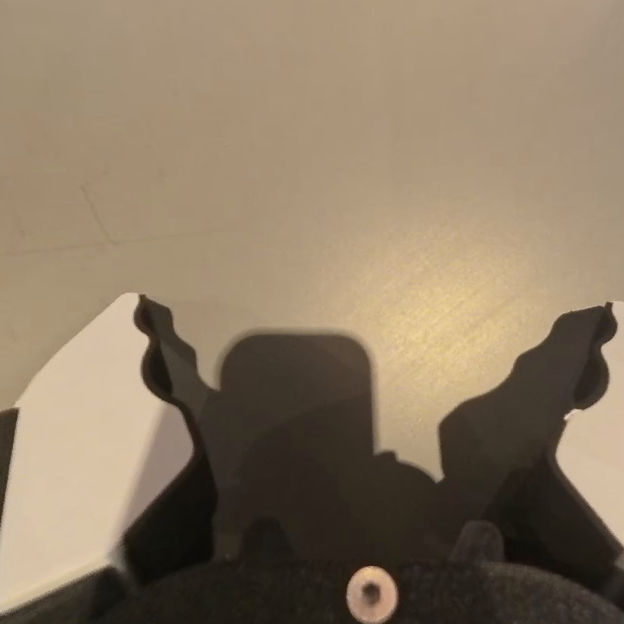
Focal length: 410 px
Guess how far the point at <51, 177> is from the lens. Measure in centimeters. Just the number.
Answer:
15.3
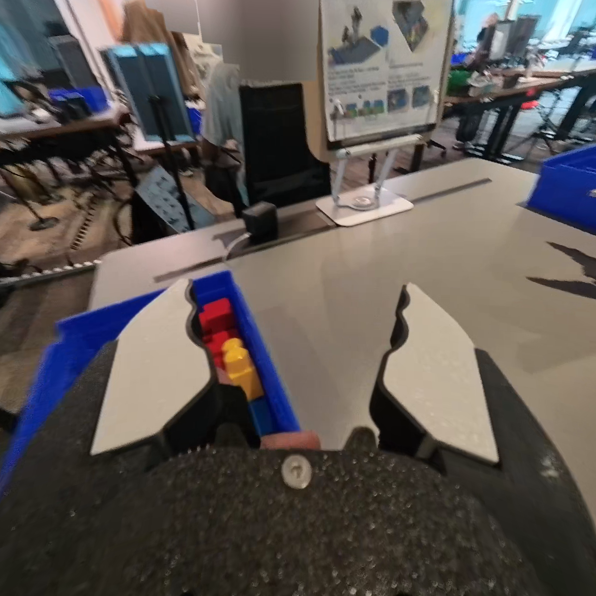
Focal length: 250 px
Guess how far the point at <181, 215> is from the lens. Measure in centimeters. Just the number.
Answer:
167.6
